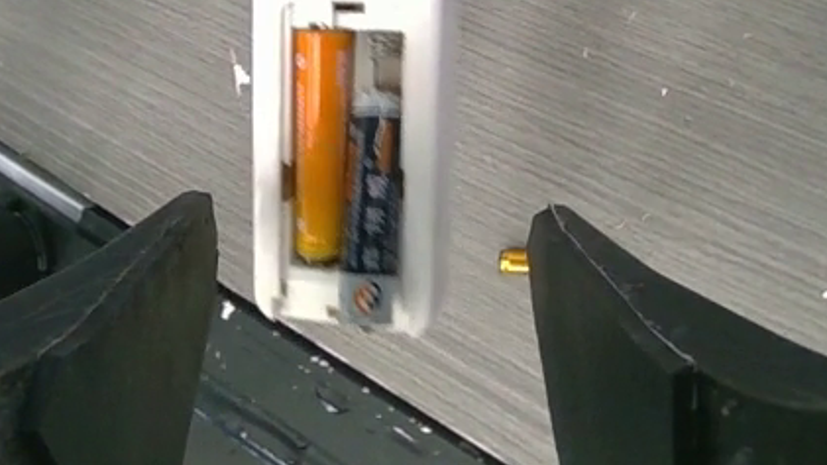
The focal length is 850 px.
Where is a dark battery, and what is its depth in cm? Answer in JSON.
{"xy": [374, 118], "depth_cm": 15.4}
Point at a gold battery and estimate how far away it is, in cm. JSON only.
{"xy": [323, 46], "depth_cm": 15.3}
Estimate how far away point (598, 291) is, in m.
0.101
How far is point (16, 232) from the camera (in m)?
0.445
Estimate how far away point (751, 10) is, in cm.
32.0
